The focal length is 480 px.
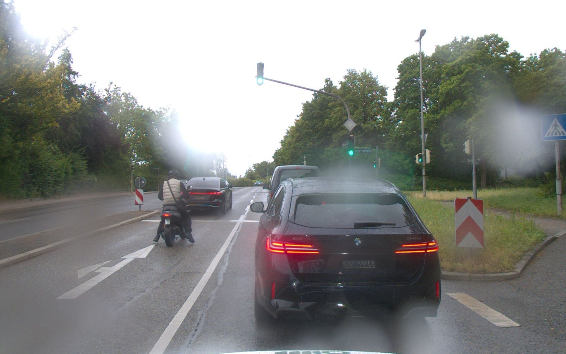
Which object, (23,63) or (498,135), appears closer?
(498,135)

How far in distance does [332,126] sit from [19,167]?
39.6 meters

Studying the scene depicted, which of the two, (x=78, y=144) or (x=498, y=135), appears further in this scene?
(x=78, y=144)

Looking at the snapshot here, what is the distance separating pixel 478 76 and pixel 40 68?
3442 cm

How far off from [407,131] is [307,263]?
4575 cm

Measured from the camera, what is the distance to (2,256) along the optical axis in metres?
8.62

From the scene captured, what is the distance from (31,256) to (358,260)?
7.05 m

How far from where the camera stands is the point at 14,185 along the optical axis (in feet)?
89.4

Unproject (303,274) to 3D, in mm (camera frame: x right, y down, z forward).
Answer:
(139, 846, 4224)

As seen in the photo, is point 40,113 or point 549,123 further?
point 40,113

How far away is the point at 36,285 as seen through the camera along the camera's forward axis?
6749mm

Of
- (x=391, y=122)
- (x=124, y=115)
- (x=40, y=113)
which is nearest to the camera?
(x=40, y=113)

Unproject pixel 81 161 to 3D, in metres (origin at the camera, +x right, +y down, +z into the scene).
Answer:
(-16.08, -0.96, 37.16)

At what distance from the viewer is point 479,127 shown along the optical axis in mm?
20777

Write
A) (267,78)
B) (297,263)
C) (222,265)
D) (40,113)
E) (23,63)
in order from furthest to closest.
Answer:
(40,113)
(23,63)
(267,78)
(222,265)
(297,263)

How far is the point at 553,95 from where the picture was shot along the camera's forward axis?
17.3 metres

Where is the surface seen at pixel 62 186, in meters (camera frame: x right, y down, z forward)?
(-15.63, 0.81, 32.96)

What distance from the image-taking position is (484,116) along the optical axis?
776 inches

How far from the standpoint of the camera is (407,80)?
50.4 meters

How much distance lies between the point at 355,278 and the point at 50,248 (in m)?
7.73

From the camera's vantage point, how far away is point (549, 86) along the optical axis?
58.5 feet

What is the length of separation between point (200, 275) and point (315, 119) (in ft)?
210

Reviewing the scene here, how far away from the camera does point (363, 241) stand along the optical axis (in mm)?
4248
